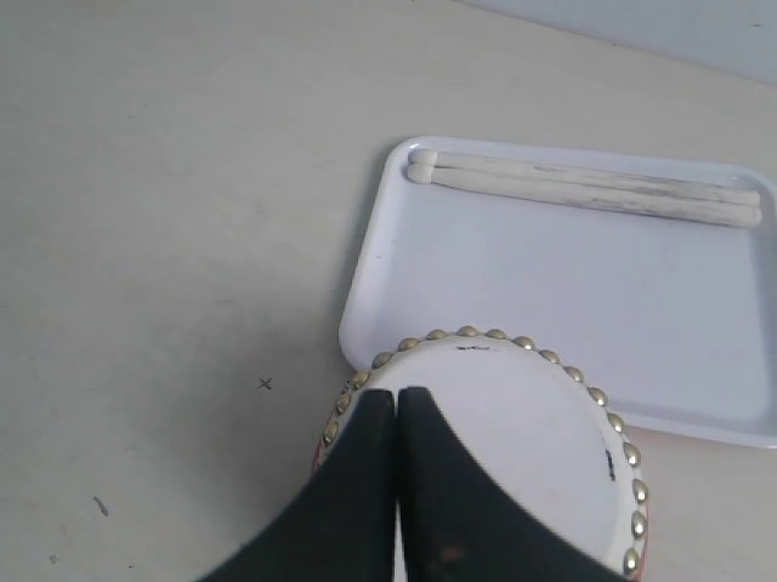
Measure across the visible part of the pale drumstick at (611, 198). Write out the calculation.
Actual size ≈ 23.5 cm
Endpoints: (408, 173), (760, 218)
Size in pixels = √((760 - 408)² + (218 - 173)²) = 355 px
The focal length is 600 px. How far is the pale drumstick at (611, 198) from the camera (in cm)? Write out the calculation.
Distance = focal length × actual size / size in pixels = 600 × 23.5 / 355 = 39.7 cm
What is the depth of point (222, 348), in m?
0.377
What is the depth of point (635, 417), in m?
0.333
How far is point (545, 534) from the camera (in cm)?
6.9
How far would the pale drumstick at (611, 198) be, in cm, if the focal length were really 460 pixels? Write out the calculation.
Distance = focal length × actual size / size in pixels = 460 × 23.5 / 355 = 30.5 cm
